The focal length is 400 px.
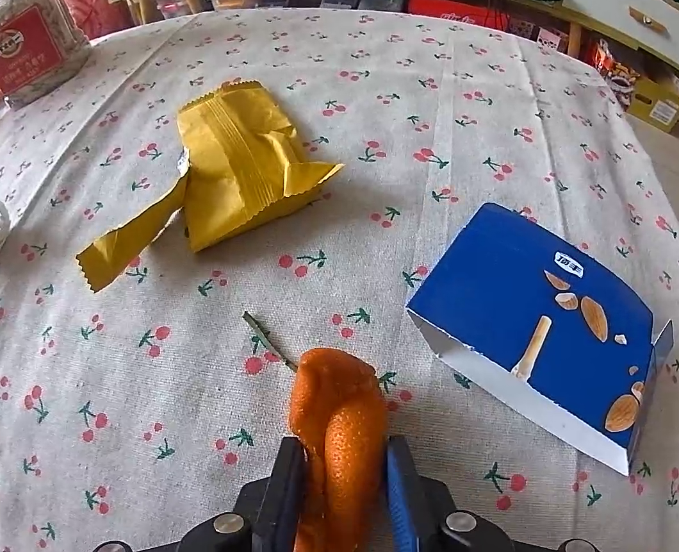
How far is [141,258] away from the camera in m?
0.17

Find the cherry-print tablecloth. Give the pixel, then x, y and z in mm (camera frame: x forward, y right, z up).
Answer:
(86, 411), at (128, -102, -49)

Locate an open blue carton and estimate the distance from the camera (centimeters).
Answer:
[541,321], 12.2 centimeters

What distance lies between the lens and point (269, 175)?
171 mm

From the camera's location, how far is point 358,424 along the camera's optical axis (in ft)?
0.35

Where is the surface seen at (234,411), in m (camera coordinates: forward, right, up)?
(0.128, -0.037, -0.046)

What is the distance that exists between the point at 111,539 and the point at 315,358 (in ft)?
0.34

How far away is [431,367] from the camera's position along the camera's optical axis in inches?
5.32

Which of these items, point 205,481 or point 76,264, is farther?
point 76,264

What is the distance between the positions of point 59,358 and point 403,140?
0.652 feet

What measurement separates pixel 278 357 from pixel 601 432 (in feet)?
0.38

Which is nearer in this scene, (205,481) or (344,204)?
(205,481)

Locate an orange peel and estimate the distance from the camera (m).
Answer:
[339,411], 0.111 m

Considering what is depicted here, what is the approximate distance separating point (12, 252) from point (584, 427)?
28.5cm

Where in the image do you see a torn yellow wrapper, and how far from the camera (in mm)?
[234,174], 167 mm

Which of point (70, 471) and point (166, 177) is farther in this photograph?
point (166, 177)

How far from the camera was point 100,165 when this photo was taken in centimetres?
20.7

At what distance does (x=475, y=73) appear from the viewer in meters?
0.24

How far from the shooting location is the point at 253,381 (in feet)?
0.44

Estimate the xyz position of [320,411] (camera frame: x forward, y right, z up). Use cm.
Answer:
(11.0, -0.6, -3.9)

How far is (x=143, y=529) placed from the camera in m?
0.10

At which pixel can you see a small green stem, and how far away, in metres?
(266,340), 0.142 metres
